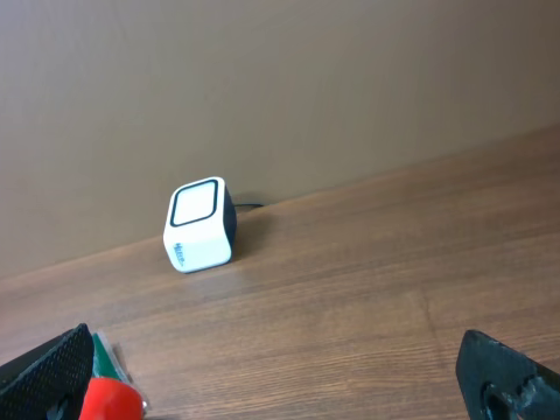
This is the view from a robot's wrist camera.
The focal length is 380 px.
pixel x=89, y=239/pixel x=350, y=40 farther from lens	pixel x=89, y=239
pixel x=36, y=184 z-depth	65 centimetres
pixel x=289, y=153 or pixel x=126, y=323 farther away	pixel x=289, y=153
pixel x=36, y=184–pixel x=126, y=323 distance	35 centimetres
